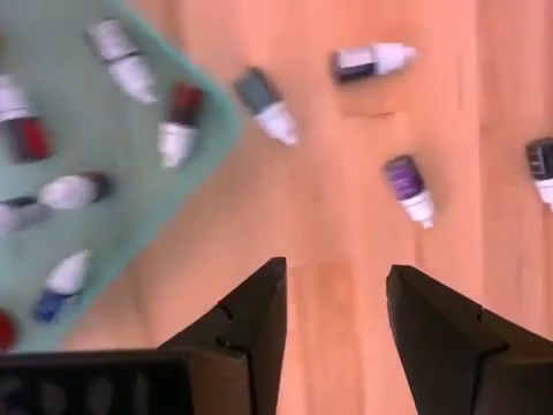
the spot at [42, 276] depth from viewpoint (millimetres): 254
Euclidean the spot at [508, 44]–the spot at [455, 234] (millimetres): 125
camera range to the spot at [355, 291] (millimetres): 252
